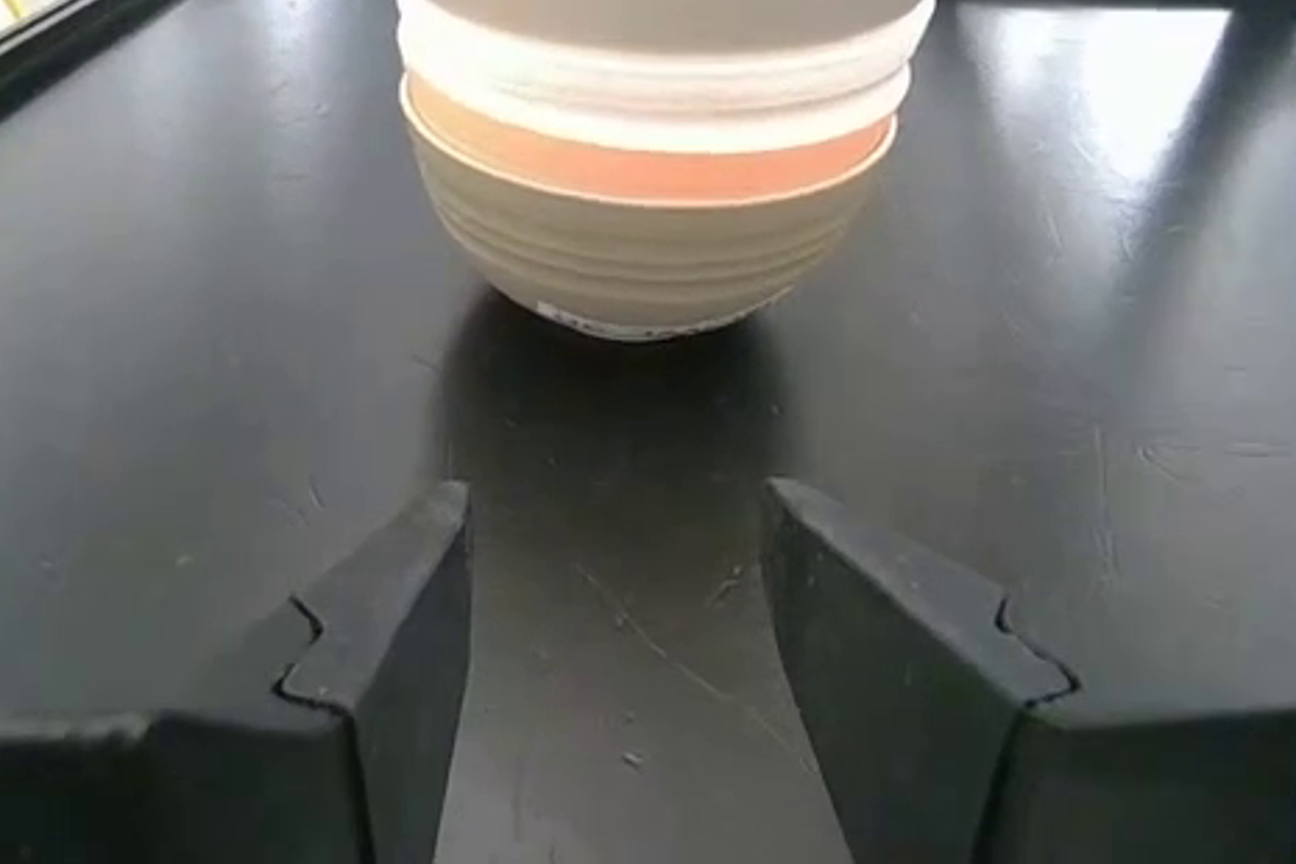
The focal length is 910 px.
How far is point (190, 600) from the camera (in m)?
0.22
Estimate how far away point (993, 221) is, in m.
0.37
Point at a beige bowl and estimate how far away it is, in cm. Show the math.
Position in the image: (634, 268)
Endpoints: (437, 207), (837, 241)
Span in the image = √((837 − 437)² + (241 − 207)²) = 401 px
Real span ≈ 11.7 cm
Depth = focal length × real span / span in the image = 910 × 11.7 / 401 = 26.6 cm
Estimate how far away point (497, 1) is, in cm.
20.9
